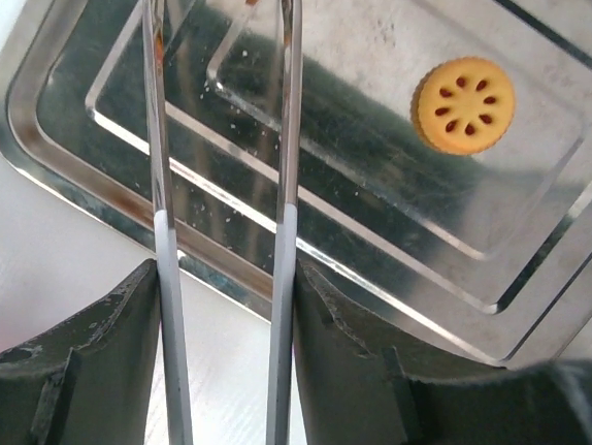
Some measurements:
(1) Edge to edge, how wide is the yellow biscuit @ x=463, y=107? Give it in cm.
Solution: 4.7
